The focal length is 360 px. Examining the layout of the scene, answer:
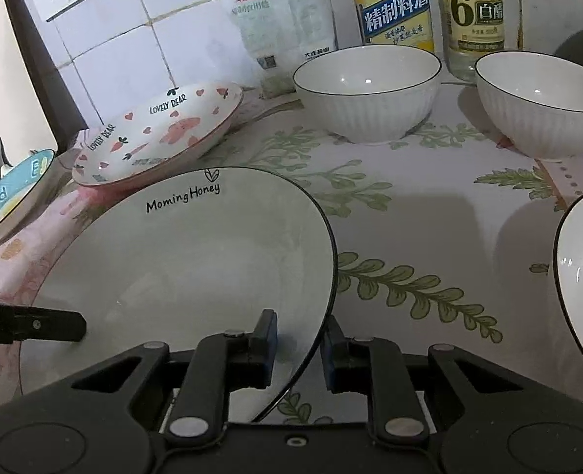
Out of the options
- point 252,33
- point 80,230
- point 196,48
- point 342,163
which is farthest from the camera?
point 196,48

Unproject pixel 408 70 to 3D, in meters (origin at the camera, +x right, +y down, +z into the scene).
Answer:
(0.100, -0.144, 0.279)

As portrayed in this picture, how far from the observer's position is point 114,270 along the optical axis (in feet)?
0.69

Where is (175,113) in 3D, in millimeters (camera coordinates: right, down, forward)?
(-144, -154, 417)

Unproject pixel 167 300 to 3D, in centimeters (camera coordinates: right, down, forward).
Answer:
(-7.2, 3.6, 20.0)

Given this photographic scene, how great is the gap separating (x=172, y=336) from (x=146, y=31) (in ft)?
1.33

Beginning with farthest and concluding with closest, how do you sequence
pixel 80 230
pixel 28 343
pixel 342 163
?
1. pixel 80 230
2. pixel 342 163
3. pixel 28 343

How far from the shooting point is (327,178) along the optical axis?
26.5 cm

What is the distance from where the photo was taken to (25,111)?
434mm

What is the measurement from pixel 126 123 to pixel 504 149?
0.42 metres

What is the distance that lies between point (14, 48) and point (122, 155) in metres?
0.28

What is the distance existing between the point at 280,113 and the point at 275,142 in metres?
0.06

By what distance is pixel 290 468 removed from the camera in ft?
0.16

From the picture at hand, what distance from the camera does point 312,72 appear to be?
29.1 centimetres

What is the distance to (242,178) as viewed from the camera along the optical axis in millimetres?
212

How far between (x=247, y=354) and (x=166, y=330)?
0.358ft

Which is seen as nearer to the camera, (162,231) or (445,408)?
(445,408)

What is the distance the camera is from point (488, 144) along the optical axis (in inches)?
9.95

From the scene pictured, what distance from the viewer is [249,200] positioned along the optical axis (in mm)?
209

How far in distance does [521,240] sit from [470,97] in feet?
0.63

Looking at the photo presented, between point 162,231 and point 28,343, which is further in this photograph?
point 162,231

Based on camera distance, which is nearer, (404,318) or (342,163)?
(404,318)

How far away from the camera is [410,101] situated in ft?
0.74
